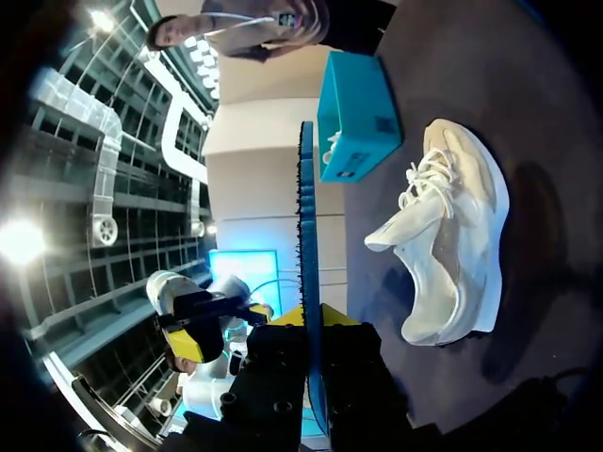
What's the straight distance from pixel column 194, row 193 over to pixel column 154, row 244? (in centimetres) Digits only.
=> 244.7
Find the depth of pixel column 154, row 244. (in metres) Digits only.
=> 4.890
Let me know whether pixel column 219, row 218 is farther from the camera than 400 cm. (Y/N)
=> N
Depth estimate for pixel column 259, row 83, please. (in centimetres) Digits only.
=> 166.1
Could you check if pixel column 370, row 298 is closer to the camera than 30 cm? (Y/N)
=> N
